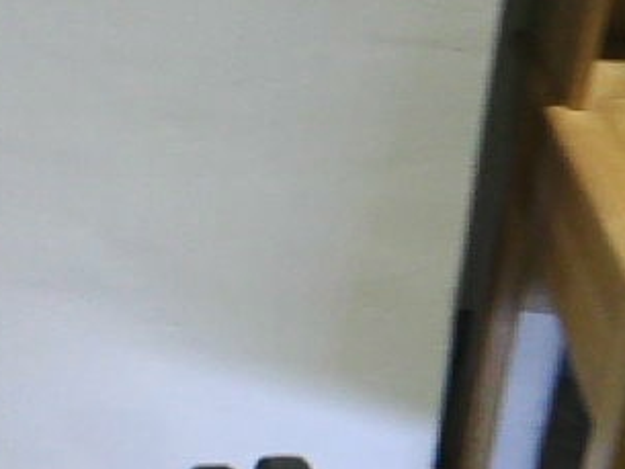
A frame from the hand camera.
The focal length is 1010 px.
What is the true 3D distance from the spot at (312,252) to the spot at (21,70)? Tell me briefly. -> Looks like 296 millimetres.
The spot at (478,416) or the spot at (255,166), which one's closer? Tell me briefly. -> The spot at (255,166) is the nearer one.
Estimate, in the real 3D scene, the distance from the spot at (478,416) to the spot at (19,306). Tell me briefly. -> About 555 millimetres, straight-line.
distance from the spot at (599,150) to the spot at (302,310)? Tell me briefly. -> 306 millimetres
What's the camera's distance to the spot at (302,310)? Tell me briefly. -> 938 millimetres from the camera.
